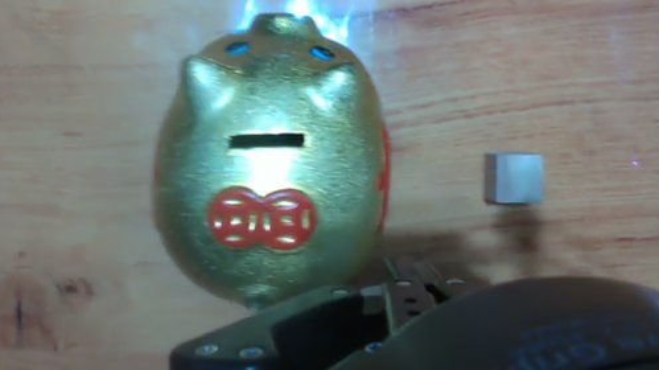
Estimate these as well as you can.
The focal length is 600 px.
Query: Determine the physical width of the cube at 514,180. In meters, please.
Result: 0.036 m.
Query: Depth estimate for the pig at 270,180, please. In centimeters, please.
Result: 27.8 cm.
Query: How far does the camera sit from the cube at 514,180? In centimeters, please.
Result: 36.7 cm.
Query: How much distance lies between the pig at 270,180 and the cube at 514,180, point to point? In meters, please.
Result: 0.171 m.
